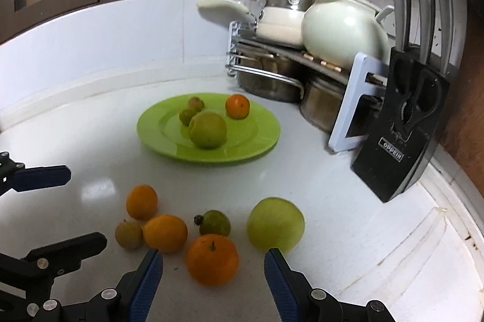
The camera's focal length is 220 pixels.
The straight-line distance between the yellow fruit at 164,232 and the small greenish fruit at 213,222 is 1.6 inches.
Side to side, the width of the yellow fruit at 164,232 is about 1.5 inches.
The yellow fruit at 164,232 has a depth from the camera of 6.6 inches.
